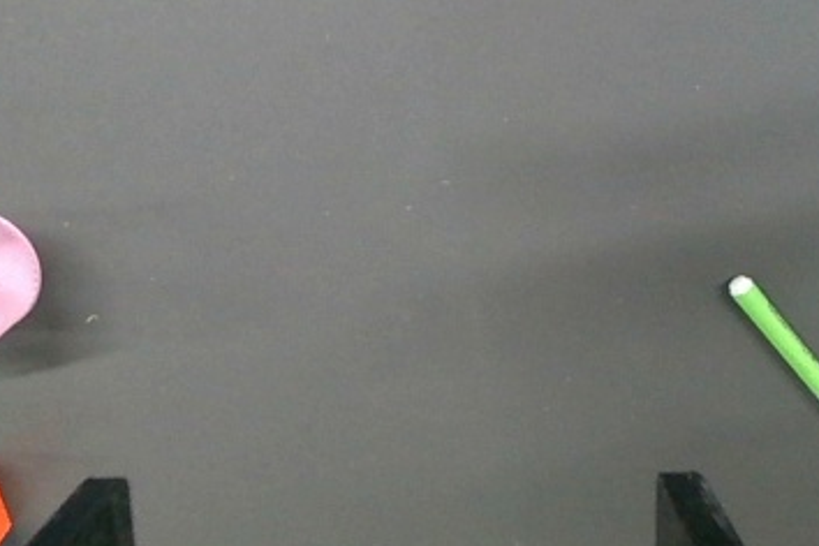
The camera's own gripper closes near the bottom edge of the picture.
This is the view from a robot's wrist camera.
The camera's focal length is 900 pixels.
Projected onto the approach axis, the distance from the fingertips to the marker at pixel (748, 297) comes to 393 mm.
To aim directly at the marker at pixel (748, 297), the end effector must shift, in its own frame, down.
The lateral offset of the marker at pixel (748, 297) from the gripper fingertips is 194 mm right.
